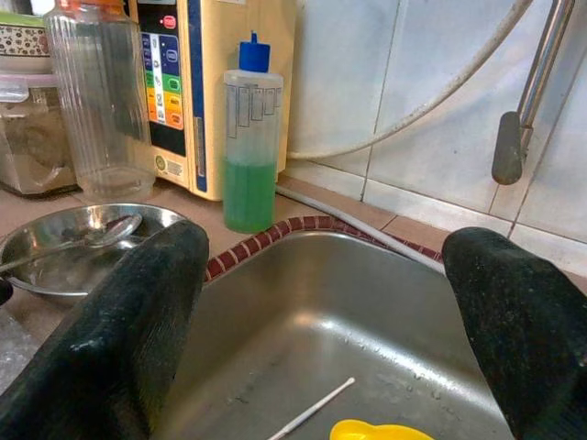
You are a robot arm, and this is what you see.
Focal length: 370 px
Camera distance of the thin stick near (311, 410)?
Relative to the camera, the thin stick near (311, 410) sits at a depth of 0.392 meters.
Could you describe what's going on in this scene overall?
Two dark gripper fingers reach over a stainless steel sink that has a thin pale stick and a yellow object in it. Around the sink are a metal bowl with a utensil, a clear plastic container, a bottle of green liquid and a cream-coloured appliance with colourful labels. White tiles cover the wall behind.
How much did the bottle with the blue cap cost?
Can't tell from the photo.
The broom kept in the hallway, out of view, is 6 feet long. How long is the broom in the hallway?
6 feet
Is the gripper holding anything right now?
No, its fingers are open with nothing between their tips.
